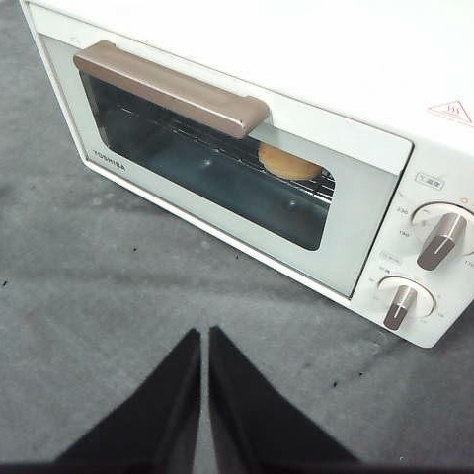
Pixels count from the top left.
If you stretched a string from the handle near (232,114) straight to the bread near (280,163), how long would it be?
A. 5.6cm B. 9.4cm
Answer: B
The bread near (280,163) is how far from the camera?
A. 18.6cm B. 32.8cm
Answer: B
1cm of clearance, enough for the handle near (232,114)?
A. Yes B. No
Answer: B
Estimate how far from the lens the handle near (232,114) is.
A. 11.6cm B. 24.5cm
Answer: B
